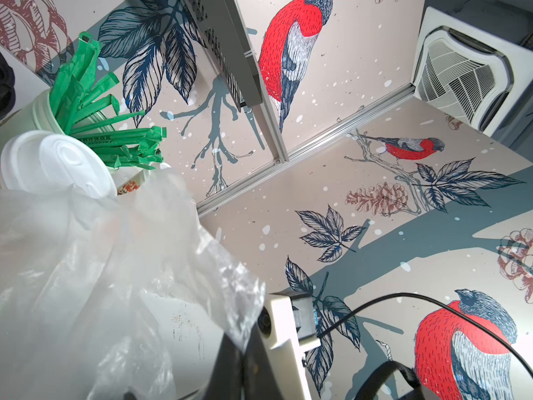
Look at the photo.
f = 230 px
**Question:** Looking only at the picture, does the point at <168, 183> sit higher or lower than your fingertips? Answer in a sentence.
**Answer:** In the picture, the point at <168, 183> appears higher than the fingertips.

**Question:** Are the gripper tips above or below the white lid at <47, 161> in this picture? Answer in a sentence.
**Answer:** In the picture, the gripper tips are below the white lid at <47, 161>.

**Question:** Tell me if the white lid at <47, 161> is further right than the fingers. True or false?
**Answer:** False

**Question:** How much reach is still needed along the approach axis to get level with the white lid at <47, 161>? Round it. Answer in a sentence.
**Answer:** The remaining forward travel before the fingers are even with the white lid at <47, 161> is 4 inches.

